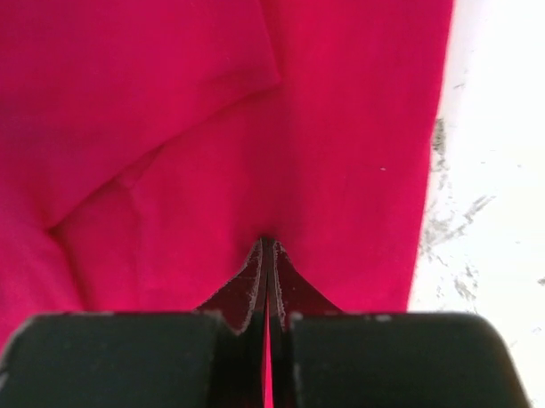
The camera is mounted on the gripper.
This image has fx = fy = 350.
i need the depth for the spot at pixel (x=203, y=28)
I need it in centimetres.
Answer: 12.1
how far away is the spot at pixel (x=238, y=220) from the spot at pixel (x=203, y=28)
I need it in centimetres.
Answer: 7.4
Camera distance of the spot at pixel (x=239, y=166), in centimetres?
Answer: 13.9
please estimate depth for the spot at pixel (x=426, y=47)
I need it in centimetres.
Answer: 13.0
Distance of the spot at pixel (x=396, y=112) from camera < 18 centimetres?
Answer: Yep.
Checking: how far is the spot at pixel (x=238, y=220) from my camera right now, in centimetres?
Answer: 14.5
